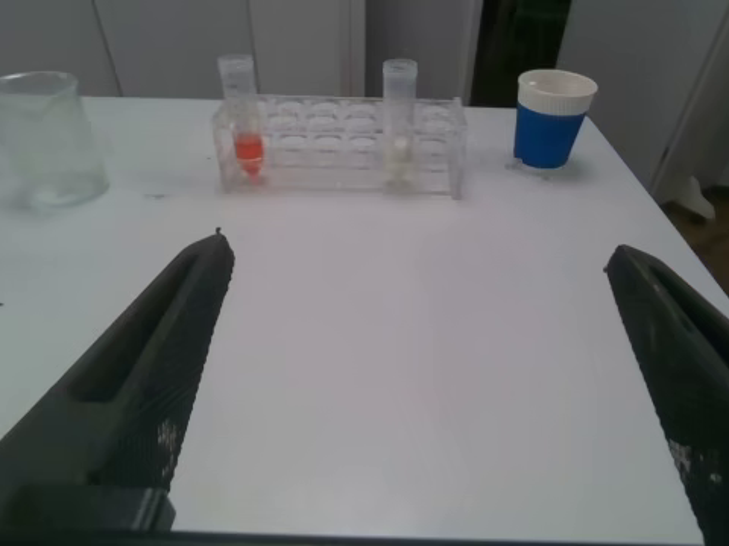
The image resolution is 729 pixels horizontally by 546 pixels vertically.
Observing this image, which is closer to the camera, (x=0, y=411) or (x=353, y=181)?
(x=0, y=411)

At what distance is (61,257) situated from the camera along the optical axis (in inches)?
16.43

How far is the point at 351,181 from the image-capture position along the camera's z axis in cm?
50.1

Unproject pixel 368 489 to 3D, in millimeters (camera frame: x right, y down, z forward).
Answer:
(2, 116, 263)

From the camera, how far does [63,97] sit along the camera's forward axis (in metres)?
0.431

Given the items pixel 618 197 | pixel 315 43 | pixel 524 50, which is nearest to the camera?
pixel 618 197

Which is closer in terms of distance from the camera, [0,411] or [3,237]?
[0,411]

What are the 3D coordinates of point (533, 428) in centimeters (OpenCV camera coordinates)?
(10.1, 9.3, 29.0)

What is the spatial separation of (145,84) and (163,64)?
8.8cm

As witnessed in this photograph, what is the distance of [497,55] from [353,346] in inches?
109.72

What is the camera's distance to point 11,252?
0.421m

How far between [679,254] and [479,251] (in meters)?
0.176

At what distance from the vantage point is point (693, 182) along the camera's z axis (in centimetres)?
167.0

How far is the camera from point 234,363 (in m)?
0.329

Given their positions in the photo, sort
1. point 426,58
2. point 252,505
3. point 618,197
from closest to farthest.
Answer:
point 252,505, point 618,197, point 426,58

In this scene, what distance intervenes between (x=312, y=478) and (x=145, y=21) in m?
1.398

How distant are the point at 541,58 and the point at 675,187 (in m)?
1.333

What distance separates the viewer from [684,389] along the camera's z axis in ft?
0.293

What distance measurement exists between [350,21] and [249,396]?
0.945m

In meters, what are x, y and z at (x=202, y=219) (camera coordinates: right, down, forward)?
(-0.149, -0.050, 0.460)

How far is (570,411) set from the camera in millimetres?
298

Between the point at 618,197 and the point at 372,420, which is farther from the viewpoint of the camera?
the point at 618,197

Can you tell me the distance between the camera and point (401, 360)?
33.0 cm
